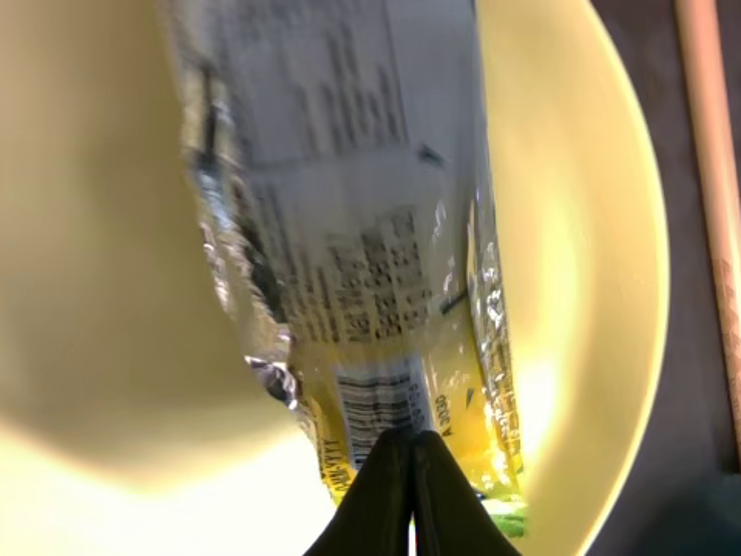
Right now, the yellow plate at (102, 445) is 59 mm from the gripper tips.
